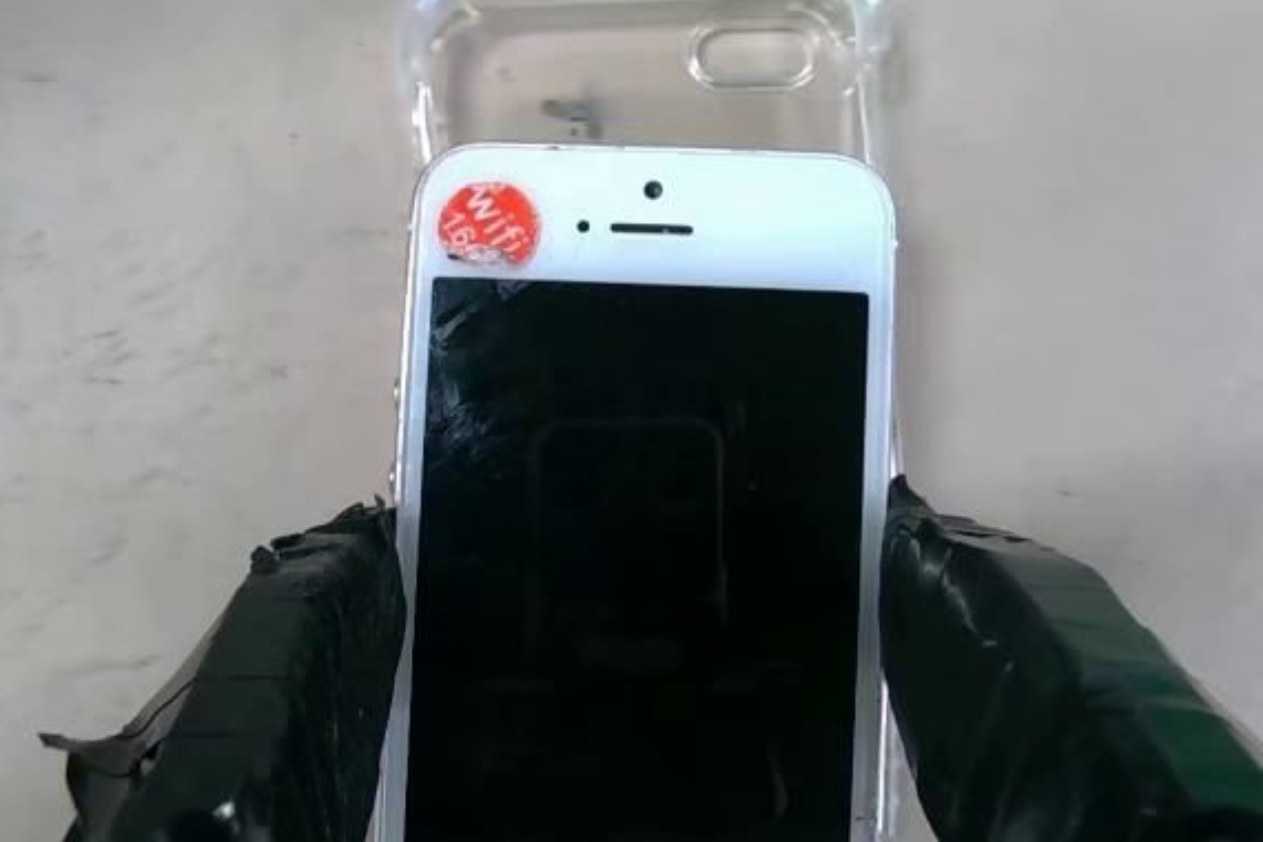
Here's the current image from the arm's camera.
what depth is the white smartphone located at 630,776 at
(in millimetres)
about 93 millimetres

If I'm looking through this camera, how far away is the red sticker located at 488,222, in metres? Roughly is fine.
about 0.10 metres

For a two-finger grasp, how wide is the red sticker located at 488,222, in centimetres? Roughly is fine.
about 1 centimetre

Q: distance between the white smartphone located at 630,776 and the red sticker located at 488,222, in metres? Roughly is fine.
about 0.06 metres

